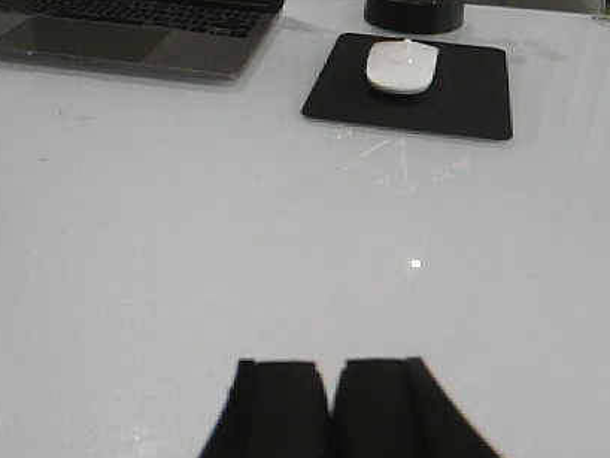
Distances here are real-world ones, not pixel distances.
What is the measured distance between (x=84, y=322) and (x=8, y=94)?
0.960ft

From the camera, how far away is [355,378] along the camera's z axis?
0.361 ft

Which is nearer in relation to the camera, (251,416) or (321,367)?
(251,416)

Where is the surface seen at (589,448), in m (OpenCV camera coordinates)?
(0.120, 0.092, 0.311)

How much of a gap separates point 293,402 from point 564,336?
0.299 m

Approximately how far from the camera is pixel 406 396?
106 mm

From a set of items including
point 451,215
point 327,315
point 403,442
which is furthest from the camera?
point 451,215

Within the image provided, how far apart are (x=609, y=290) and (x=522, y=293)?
4.9cm

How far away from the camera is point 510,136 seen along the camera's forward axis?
0.555 meters

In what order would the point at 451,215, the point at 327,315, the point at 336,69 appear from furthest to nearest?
the point at 336,69
the point at 451,215
the point at 327,315

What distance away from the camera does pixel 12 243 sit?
1.370ft

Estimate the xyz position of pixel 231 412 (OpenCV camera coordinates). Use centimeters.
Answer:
(-1.0, 2.5, 10.1)

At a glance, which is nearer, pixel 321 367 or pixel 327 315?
pixel 321 367

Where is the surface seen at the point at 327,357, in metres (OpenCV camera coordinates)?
(0.011, 0.061, 0.350)

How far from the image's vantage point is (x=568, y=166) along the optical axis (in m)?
0.522

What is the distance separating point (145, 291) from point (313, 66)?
343 millimetres

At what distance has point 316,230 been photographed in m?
0.441

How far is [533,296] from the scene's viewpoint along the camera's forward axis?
39.5 cm

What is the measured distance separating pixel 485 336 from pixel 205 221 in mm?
179

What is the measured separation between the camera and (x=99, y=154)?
1.665ft

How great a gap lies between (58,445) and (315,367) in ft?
0.741

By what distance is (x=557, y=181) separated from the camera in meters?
0.502
